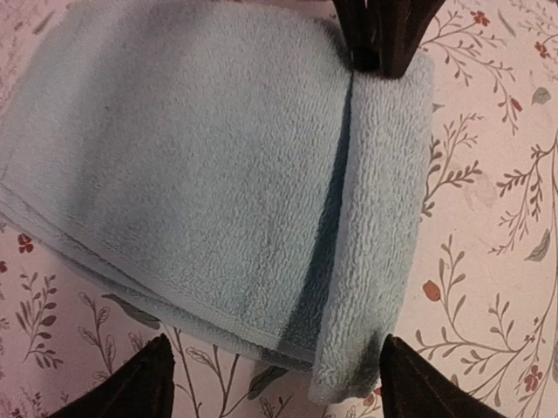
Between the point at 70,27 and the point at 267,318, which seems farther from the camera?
the point at 70,27

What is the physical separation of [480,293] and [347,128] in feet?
0.344

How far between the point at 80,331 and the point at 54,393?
5.3 centimetres

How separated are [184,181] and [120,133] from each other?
0.156 feet

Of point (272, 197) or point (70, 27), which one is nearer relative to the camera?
point (272, 197)

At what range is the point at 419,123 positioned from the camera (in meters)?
0.116

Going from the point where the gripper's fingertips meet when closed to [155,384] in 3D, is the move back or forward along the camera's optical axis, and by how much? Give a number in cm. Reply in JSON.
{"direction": "back", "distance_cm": 2.3}

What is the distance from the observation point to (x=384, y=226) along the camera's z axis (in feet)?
0.343

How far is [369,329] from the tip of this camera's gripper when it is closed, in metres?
0.034

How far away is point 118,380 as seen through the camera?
61 mm

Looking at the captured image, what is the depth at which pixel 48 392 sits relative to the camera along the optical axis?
117 millimetres

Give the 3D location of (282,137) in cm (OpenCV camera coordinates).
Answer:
(0.3, -2.9, 12.6)

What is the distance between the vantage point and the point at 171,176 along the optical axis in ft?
0.412

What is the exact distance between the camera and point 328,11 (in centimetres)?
15.8

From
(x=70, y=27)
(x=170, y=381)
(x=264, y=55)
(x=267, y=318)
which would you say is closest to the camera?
(x=170, y=381)

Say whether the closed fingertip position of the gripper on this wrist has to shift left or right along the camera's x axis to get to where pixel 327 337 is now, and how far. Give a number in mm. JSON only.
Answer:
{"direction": "right", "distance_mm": 17}

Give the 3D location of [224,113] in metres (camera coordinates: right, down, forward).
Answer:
(-0.023, -0.041, 0.129)

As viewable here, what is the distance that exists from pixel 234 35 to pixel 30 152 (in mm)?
149

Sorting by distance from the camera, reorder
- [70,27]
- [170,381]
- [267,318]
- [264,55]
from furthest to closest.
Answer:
1. [70,27]
2. [264,55]
3. [267,318]
4. [170,381]

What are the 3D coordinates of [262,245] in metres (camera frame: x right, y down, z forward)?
(-0.005, 0.016, 0.115)

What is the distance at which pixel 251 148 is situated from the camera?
126mm

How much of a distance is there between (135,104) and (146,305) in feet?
0.330

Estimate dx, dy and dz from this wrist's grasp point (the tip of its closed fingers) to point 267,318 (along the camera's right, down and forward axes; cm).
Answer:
(-0.4, -0.8, 1.7)

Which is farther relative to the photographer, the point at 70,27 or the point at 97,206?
the point at 70,27

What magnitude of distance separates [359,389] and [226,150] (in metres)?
0.113

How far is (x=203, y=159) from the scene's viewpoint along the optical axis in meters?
0.126

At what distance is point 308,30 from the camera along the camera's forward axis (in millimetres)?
133
